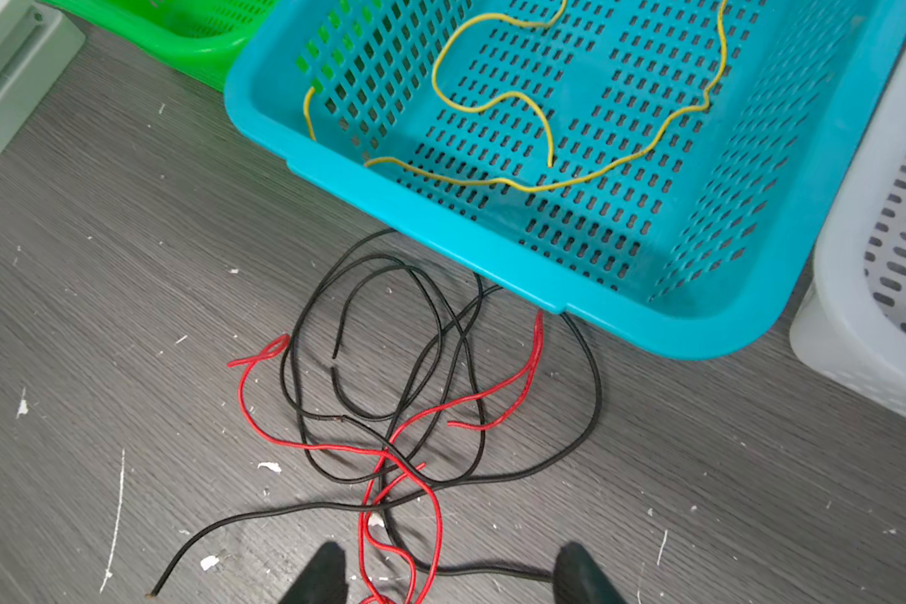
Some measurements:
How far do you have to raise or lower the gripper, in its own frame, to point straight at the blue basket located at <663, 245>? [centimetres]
1.4 centimetres up
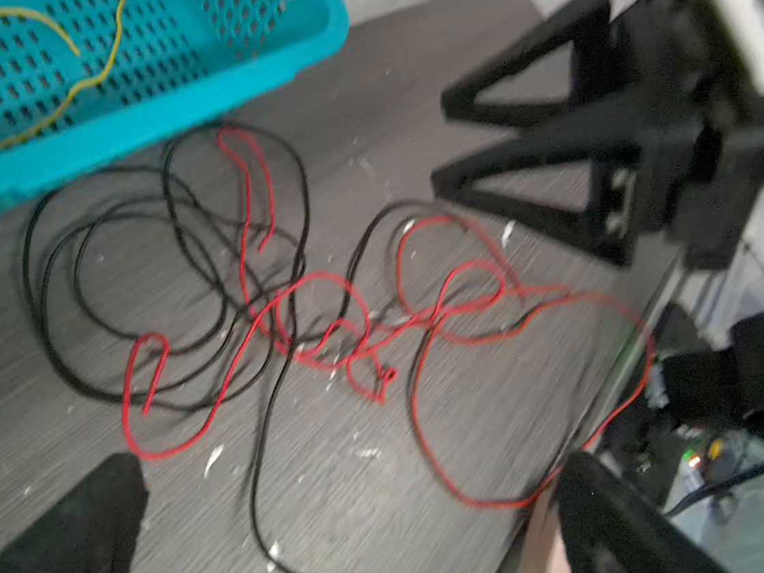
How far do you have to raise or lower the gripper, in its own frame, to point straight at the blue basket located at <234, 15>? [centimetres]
6.5 centimetres up
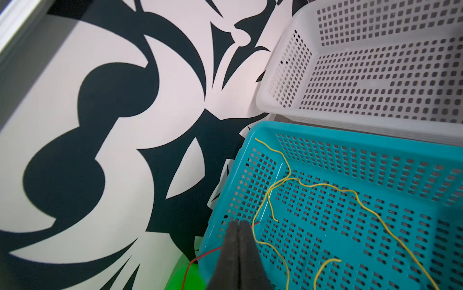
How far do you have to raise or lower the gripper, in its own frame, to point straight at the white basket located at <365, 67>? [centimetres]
6.3 centimetres up
